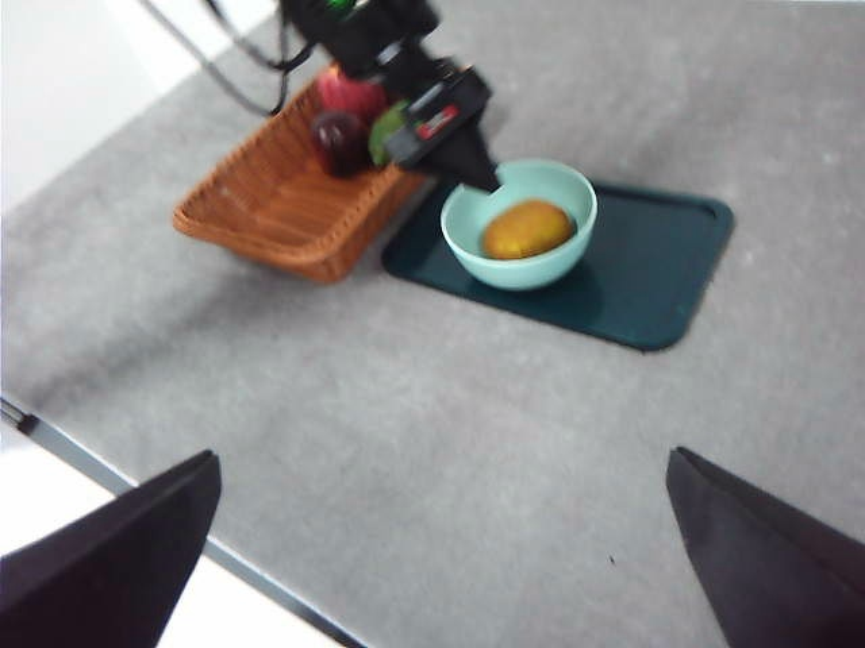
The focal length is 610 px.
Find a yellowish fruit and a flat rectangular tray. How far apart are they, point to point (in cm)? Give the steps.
Yellowish fruit: pixel (529, 230), depth ≈ 47.4 cm
Flat rectangular tray: pixel (649, 270), depth ≈ 47.7 cm
Difference in the image plane ≈ 9.9 cm
Depth difference = 47.7 - 47.4 = 0.3 cm
Straight-line distance = √(difference in the image plane² + depth difference²) = √(9.9² + 0.3²) = 9.9 cm
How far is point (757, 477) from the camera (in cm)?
36.3
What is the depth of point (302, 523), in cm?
40.6
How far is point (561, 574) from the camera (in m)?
0.352
